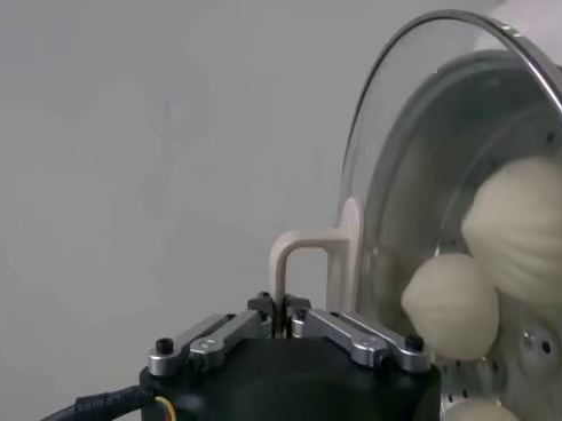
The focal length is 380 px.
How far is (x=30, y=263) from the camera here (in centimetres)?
53.6

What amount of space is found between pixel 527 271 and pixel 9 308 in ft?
2.136

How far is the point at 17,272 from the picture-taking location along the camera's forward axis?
53.7 centimetres

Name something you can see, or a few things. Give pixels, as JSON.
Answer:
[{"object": "lid", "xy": [426, 137]}]

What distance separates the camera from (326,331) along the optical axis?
182 millimetres

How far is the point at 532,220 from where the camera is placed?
0.632 feet

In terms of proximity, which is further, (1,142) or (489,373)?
(1,142)

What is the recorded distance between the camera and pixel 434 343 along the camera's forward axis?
0.915ft

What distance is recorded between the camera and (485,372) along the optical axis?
0.894ft

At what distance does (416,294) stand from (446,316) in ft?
0.092

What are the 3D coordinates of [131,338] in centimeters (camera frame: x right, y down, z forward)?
(-22.9, 19.4, 55.6)

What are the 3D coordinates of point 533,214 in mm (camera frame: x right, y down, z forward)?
(125, 2, 193)

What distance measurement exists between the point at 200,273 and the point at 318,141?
0.257m

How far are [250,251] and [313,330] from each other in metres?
0.360

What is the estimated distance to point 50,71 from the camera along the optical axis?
50.6cm

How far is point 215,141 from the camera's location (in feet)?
1.722

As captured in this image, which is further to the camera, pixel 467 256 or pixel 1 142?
pixel 1 142

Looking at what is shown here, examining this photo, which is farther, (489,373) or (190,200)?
(190,200)
